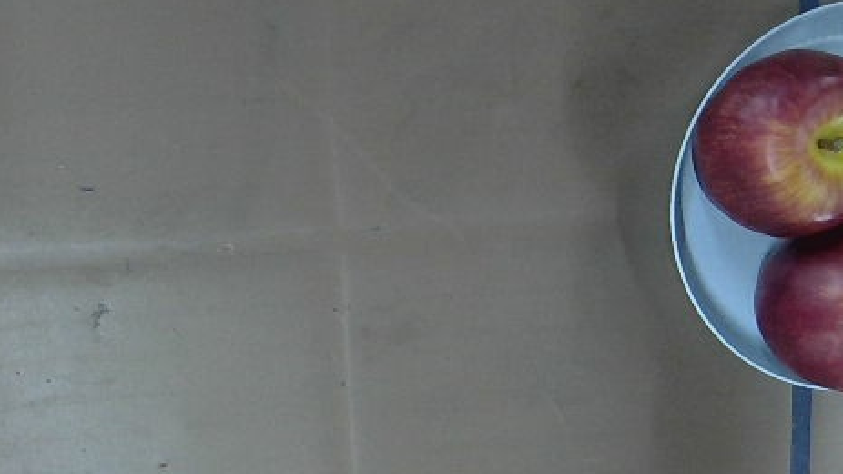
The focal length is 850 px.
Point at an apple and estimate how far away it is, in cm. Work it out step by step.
Pixel: (796, 141)
Endpoints: (766, 231), (825, 53)
Size in the image = √((825 − 766)² + (231 − 53)²) = 188 px
Real size ≈ 7.5 cm
Depth = focal length × real size ÷ size in the image = 850 × 7.5 ÷ 188 = 33.9 cm
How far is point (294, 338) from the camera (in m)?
0.422
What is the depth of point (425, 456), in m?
0.434
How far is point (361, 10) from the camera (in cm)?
39.6
